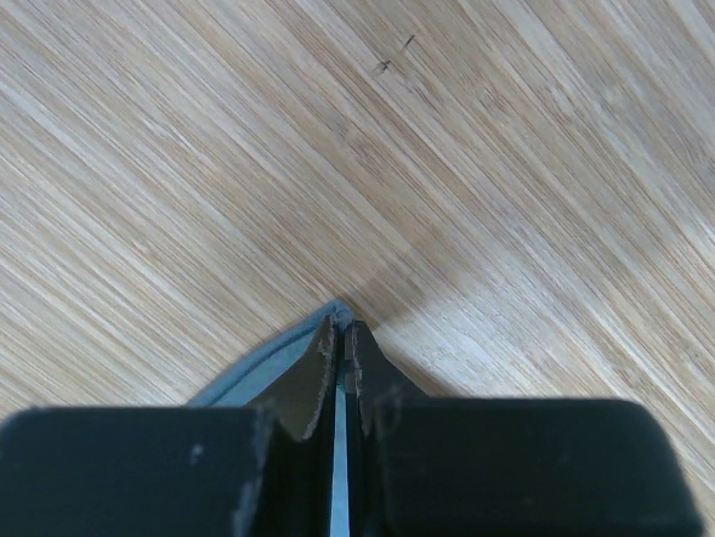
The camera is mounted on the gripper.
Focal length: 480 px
How much farther from the viewer is the spot at (114, 236) than the spot at (239, 12)? Report lengths in centimeters.
Answer: 2.8 centimeters
Depth to the spot at (656, 356), please. Report lengths in centimeters.
Answer: 14.7 centimeters
Give the depth of the spot at (222, 91) relative to the camera. Report lengths in centimeters.
Answer: 12.8 centimeters
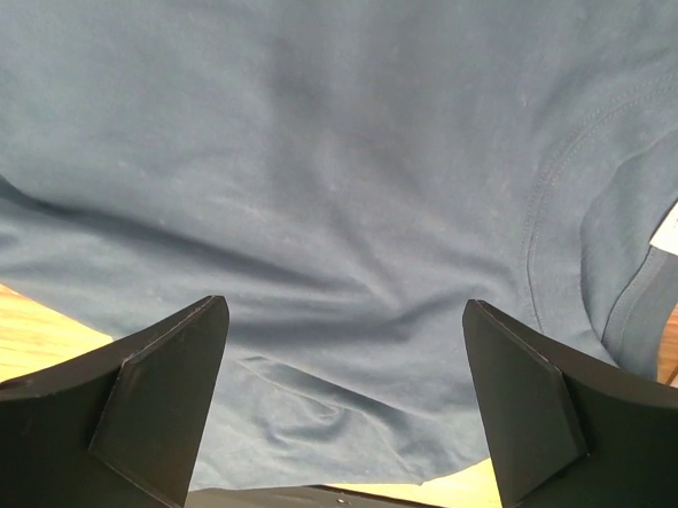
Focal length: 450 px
How much farther from the viewer is the spot at (512, 294) than the spot at (129, 489)? Report lengths in centimeters.
Answer: 16.1 centimeters
Depth to the spot at (339, 124), please. Report lengths in centimeters.
Answer: 22.1 centimeters
Give the depth of the spot at (604, 32) relative to the camera. Report lengths in centimeters.
Answer: 18.7 centimeters
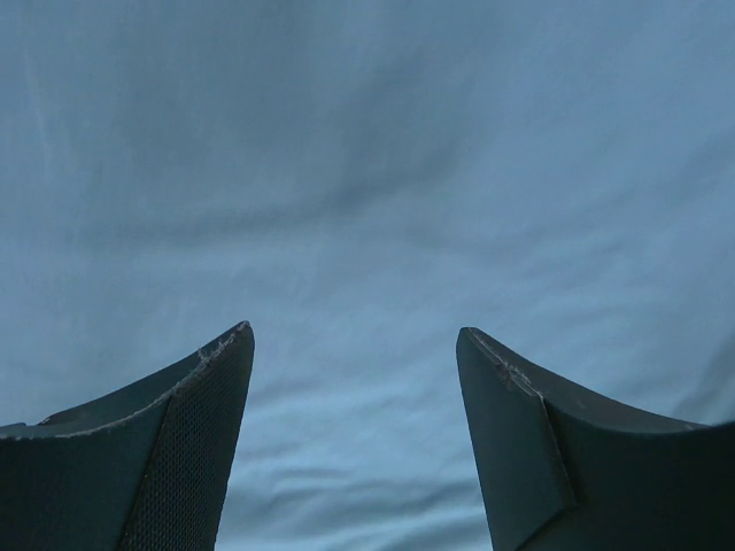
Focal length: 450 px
How much farther from the viewer is the spot at (417, 156) than the spot at (534, 496)? Report lengths in centimeters.
Answer: 12.0 centimeters
Depth to the spot at (652, 175), please. Report lengths in centimeters.
Answer: 21.9 centimeters
Give the depth of the spot at (519, 499) relative to the camera. Report lengths in centimeters.
Answer: 9.3 centimeters
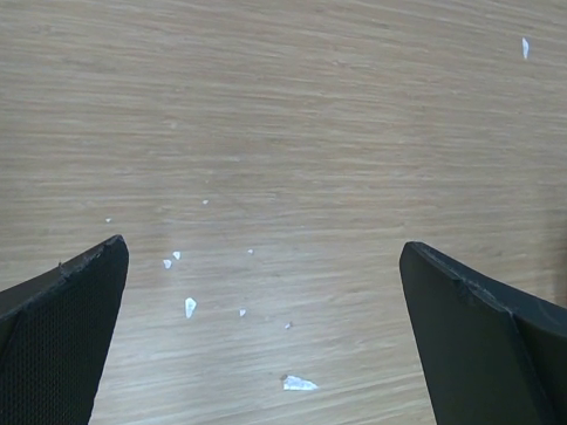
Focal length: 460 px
Depth to the spot at (387, 18), please. Report lengths in centimeters.
Answer: 50.2 centimeters
Give the depth of the spot at (253, 31) relative to the camera. Report lengths in centimeters.
Answer: 43.3 centimeters
